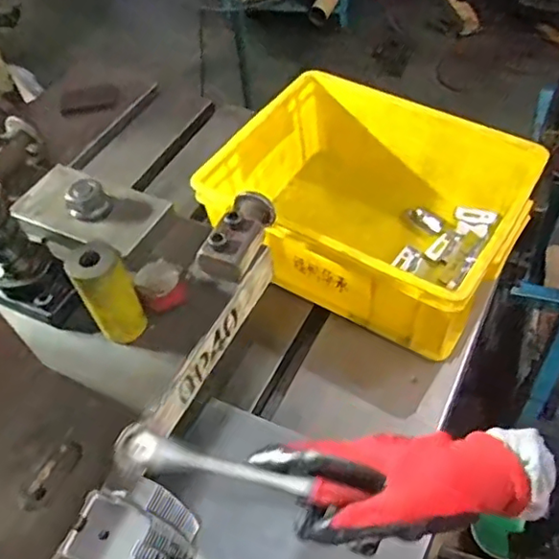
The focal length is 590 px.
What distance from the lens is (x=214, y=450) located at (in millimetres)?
601

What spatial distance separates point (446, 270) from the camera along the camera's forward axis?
0.732 metres

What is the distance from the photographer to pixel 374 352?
665mm

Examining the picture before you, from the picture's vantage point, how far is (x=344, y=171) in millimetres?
872

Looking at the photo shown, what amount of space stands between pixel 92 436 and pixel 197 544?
0.481 ft

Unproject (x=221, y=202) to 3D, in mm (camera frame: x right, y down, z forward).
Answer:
(-64, -88, 685)

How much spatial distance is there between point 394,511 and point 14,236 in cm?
39.7

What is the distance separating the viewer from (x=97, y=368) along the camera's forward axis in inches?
21.07

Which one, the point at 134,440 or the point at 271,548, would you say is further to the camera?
the point at 271,548

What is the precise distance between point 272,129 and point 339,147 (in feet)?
0.376

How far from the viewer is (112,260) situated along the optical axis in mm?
499

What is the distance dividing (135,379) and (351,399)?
0.236 meters

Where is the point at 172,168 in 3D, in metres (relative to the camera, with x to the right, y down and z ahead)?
(-0.154, -0.161, 0.878)

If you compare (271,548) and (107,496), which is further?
(271,548)

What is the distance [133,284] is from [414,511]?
0.317 m

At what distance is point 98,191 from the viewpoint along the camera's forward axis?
2.012 feet

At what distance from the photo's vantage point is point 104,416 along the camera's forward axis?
1.652 feet

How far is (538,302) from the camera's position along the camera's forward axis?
3.361 ft

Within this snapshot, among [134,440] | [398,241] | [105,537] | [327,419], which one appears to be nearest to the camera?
[134,440]

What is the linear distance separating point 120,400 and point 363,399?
260 mm

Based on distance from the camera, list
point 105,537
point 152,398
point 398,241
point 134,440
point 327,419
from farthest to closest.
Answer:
1. point 398,241
2. point 327,419
3. point 152,398
4. point 105,537
5. point 134,440

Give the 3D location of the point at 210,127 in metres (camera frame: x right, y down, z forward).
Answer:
(-0.106, -0.238, 0.943)
